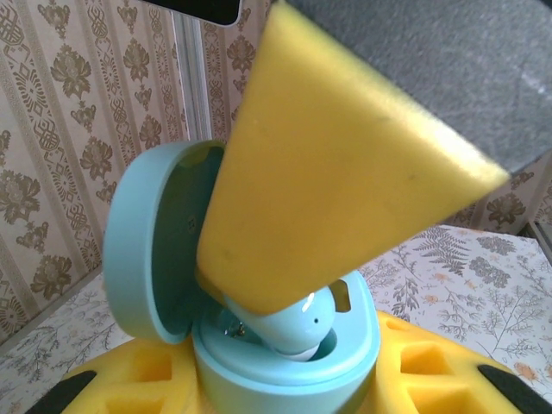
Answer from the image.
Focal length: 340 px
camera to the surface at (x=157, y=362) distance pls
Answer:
7.4 cm.
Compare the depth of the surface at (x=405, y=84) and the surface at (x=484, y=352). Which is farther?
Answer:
The surface at (x=484, y=352).
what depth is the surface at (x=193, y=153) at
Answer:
6.9 cm.
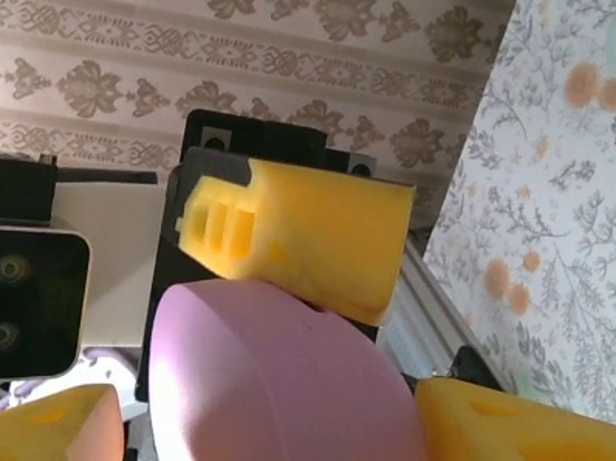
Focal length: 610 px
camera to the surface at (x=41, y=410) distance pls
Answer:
8.0 cm.
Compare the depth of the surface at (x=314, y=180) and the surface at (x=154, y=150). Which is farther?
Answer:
The surface at (x=154, y=150).
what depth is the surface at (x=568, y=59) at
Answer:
54.9 cm.
